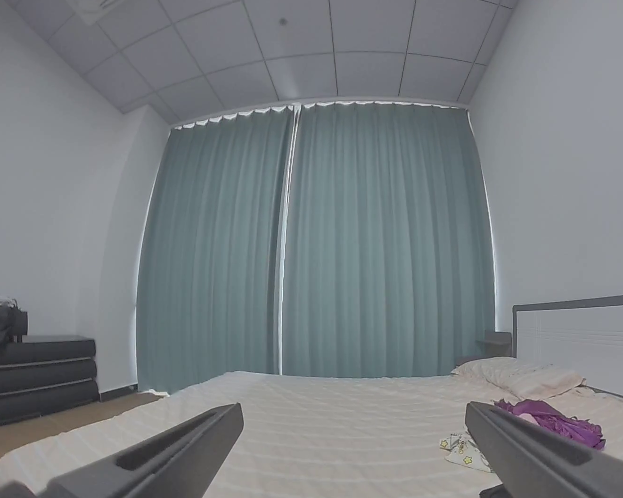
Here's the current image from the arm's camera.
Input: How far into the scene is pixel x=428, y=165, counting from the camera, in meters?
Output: 2.037 meters
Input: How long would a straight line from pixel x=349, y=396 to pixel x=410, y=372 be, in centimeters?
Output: 84.0 centimeters
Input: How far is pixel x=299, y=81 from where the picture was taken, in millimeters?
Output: 2181 millimeters
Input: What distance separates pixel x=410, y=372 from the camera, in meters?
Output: 1.615 meters
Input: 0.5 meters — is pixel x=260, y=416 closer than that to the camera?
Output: No
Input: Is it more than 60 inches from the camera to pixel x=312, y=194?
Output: Yes
